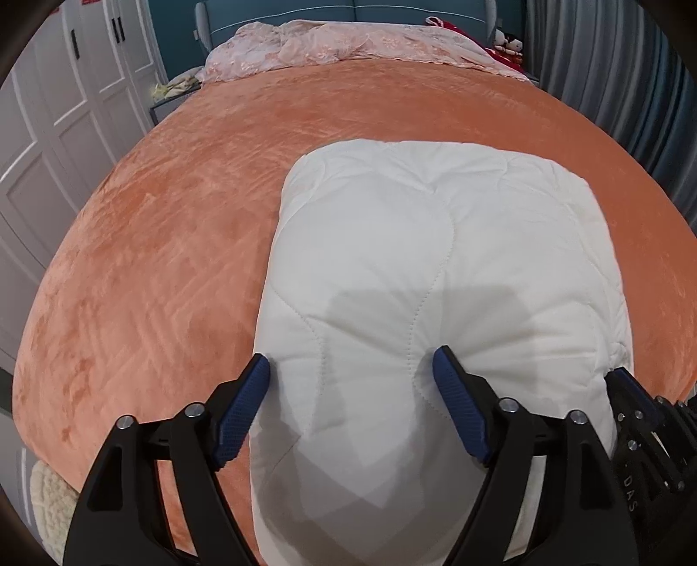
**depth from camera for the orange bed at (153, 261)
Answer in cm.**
25.8 cm.

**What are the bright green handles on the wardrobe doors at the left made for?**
The handles on the wardrobe doors are black, not bright green, and they are for pulling the doors open.

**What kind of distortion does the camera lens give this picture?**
Wide-angle, fisheye-like curving

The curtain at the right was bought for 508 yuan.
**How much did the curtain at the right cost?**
The curtain at the right cost 508 yuan.

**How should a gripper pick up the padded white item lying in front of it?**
Pinch a fold of the soft fabric gently and lift slowly so it doesn't slip or snag.

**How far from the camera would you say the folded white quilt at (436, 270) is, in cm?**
12.6 cm.

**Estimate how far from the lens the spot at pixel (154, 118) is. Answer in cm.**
122.4 cm.

